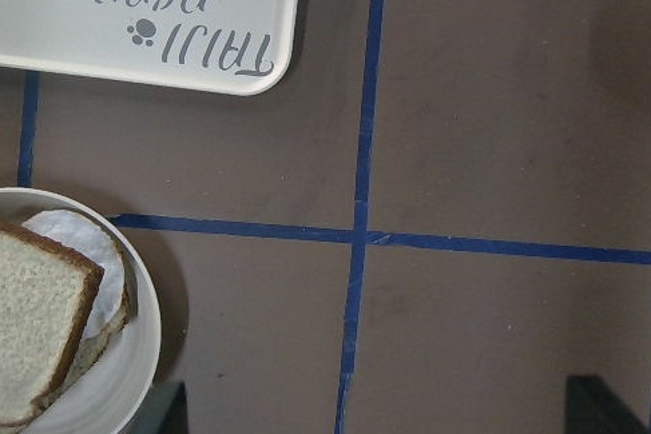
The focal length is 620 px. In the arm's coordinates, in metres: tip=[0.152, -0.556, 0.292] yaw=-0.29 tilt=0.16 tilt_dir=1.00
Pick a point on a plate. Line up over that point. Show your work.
Plate: pixel (104, 398)
Spot straight below the gripper: (327, 262)
Gap right in the image ≈ -0.162 m
Gap up in the image ≈ -0.092 m
Image right, in the arm's axes = (cos(yaw), sin(yaw)) = (cos(-0.29), sin(-0.29)) = (0.958, -0.286)
Image up, in the arm's axes = (-sin(yaw), cos(yaw)) = (0.286, 0.958)
Move = gap right × image right + gap up × image up = -0.162 × (0.958, -0.286) + (-0.092) × (0.286, 0.958) = (-0.182, -0.042) m
Goal = tip + move = (0.152, -0.556) + (-0.182, -0.042) = (-0.030, -0.598) m
Distance to move = √((-0.182)² + (-0.042)²) = 0.187 m
Lined up to begin with (within 0.02 m)? 0.187 ≥ 0.02, so no
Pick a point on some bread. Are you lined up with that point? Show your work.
Bread: pixel (12, 294)
Spot straight below the gripper: (327, 262)
Gap right in the image ≈ -0.210 m
Gap up in the image ≈ -0.010 m
Image right, in the arm's axes = (cos(yaw), sin(yaw)) = (cos(-0.29), sin(-0.29)) = (0.958, -0.286)
Image up, in the arm's axes = (-sin(yaw), cos(yaw)) = (0.286, 0.958)
Move = gap right × image right + gap up × image up = -0.210 × (0.958, -0.286) + (-0.010) × (0.286, 0.958) = (-0.204, 0.050) m
Goal = tip + move = (0.152, -0.556) + (-0.204, 0.050) = (-0.052, -0.506) m
Distance to move = √((-0.204)² + 0.050²) = 0.210 m
Lined up (within 0.02 m)? 0.210 ≥ 0.02, so no
